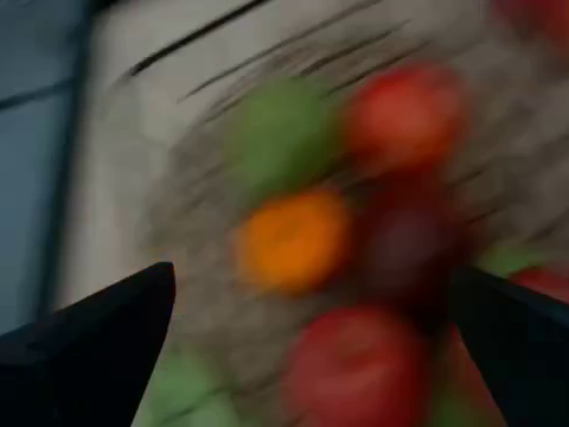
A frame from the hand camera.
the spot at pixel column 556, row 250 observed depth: 24.6 centimeters.
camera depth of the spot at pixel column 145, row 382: 8.9 centimeters.
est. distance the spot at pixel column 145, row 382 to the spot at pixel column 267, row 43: 35.1 centimeters.
